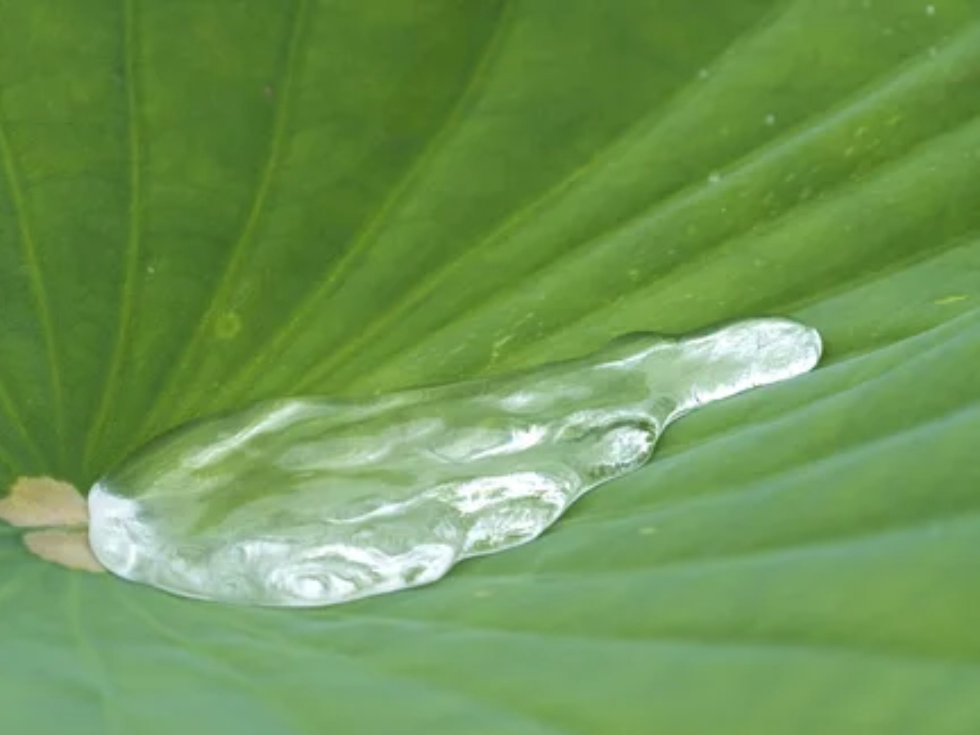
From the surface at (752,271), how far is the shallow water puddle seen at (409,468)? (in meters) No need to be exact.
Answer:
0.05m
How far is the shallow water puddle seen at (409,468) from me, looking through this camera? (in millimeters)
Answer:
273mm
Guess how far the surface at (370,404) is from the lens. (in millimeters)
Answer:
287mm
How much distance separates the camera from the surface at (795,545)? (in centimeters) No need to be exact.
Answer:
22cm
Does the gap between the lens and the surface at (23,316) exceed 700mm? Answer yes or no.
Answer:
no
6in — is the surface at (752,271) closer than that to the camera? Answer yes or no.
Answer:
no
